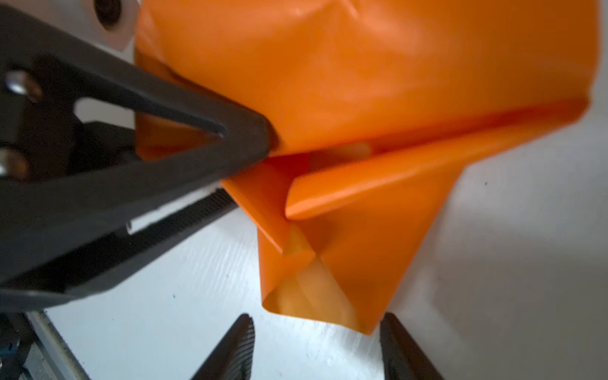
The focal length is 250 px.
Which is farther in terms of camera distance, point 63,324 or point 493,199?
point 63,324

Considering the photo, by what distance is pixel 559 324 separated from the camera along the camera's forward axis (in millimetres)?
95

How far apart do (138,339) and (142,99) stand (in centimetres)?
18.9

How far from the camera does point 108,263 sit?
0.306ft

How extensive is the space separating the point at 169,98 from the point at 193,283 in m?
0.134

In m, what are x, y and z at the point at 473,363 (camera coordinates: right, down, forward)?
(0.075, 0.072, 0.106)

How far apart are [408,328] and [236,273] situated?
104mm

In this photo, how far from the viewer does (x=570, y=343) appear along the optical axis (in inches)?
3.68

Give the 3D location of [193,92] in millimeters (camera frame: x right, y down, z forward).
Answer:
(-37, -30, 84)

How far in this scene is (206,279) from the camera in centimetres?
17.2

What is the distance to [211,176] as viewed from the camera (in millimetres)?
79

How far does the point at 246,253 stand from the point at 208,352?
0.218ft

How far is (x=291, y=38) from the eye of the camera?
69mm

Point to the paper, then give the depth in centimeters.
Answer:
(375,67), 6.3 centimeters

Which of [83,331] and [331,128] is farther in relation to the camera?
[83,331]

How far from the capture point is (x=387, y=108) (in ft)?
0.219

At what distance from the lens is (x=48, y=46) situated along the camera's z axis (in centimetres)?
7.2

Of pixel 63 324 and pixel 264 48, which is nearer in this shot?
pixel 264 48
